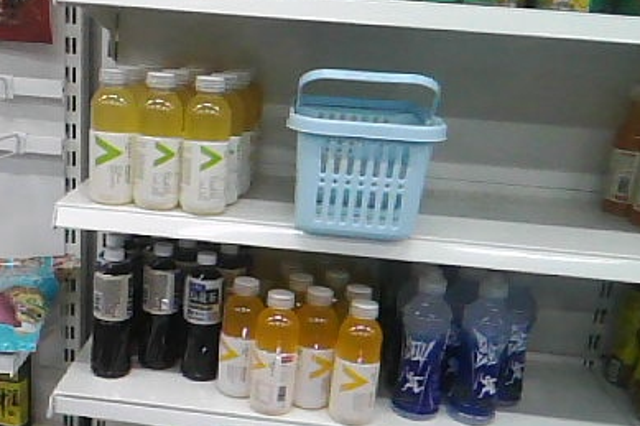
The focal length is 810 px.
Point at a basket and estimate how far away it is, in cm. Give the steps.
Pixel: (366, 153)
Endpoints: (297, 152), (430, 158)
Apparent size = sqrt((430 - 297)^2 + (158 - 152)^2) = 133 px
Physical size ≈ 16.4 cm
Depth = focal length * physical size / apparent size = 810 * 16.4 / 133 = 99.9 cm
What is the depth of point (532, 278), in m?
1.420
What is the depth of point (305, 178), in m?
1.039
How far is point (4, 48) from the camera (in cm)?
139.5
